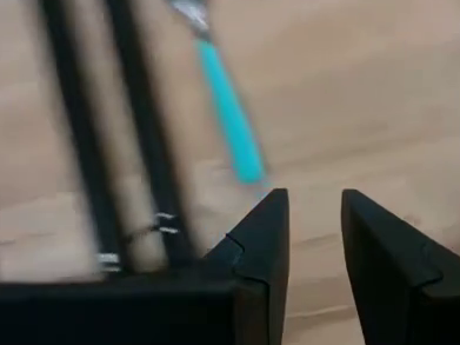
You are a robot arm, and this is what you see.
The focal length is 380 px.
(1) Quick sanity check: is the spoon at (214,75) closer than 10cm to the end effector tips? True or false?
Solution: false
